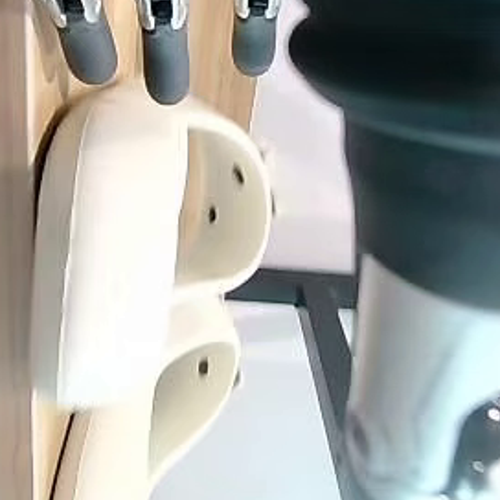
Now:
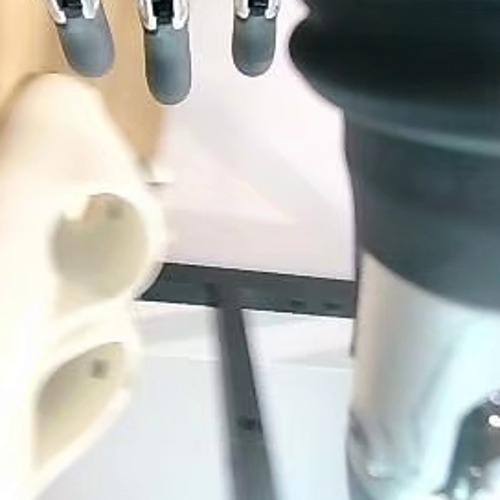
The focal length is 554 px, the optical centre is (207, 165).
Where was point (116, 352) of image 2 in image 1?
[220, 351]
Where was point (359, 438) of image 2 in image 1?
on the gripper
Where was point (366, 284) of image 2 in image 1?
on the gripper
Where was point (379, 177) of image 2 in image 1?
on the gripper
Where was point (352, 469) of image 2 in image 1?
on the gripper
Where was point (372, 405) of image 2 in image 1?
on the gripper
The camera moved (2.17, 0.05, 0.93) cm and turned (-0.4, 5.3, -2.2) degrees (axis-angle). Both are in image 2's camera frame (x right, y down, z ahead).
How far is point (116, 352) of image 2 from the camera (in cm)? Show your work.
In image 1: (220, 351)
Lens distortion: small
Corrected for the turn = (220, 351) rotated by (0.4, -5.3, 2.2) degrees = (162, 347)
Shift in x = 162 - 116 = 46 px
Pixels from centre = 162 - 207 = -45 px
Depth = (focal length * move right - pixels from centre * move ahead) / shift = (554 * 2.17 - (-45) * 0.93) / 46 = (1202.18 - (-41.85)) / 46 = 1244.03 / 46 = 27.0 cm
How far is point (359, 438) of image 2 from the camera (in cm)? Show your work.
In image 1: it moves with the camera, so can't triangulate
Depth: about 8.0 cm
